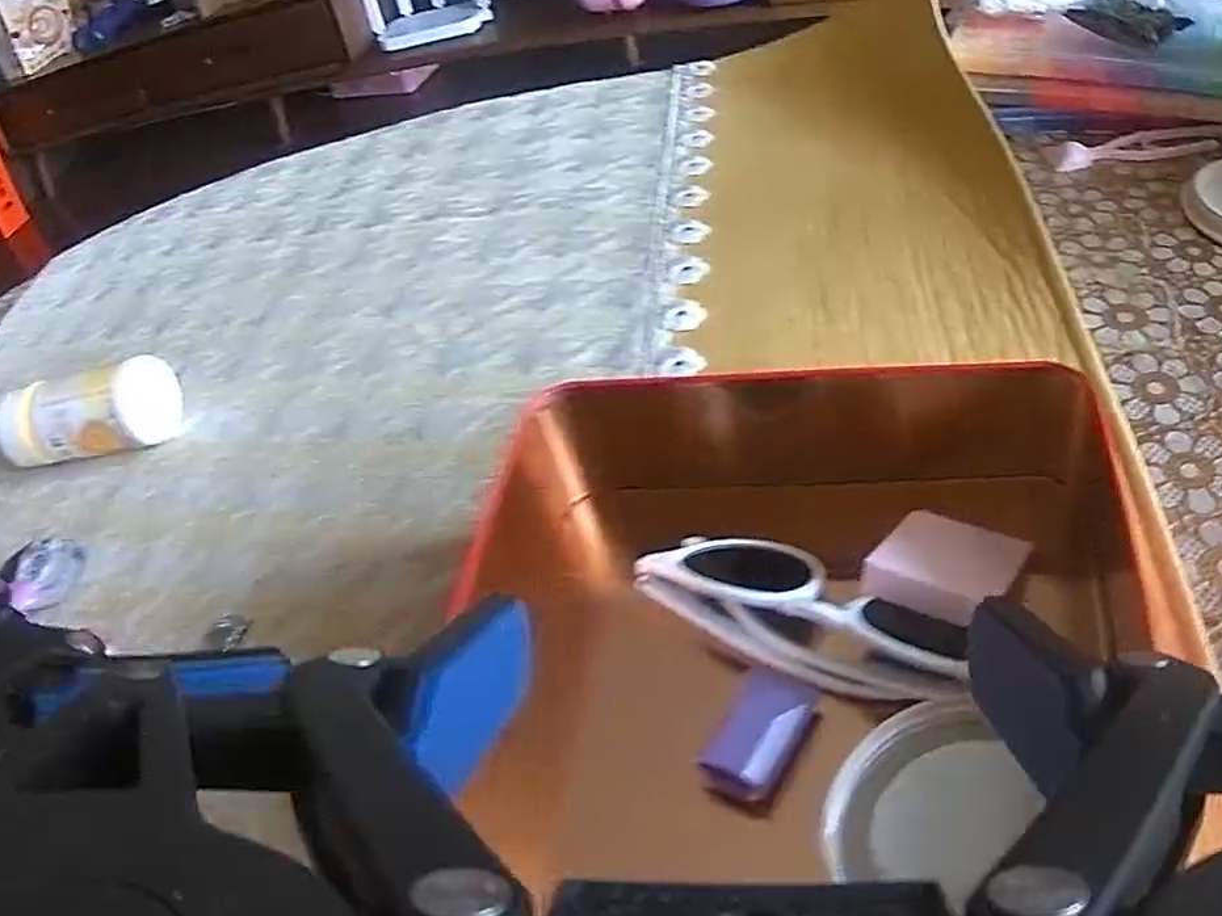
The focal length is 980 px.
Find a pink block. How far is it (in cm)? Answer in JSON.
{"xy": [937, 564], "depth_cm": 28.5}
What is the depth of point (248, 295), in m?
0.521
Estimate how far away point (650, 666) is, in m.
0.307
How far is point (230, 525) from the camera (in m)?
0.379
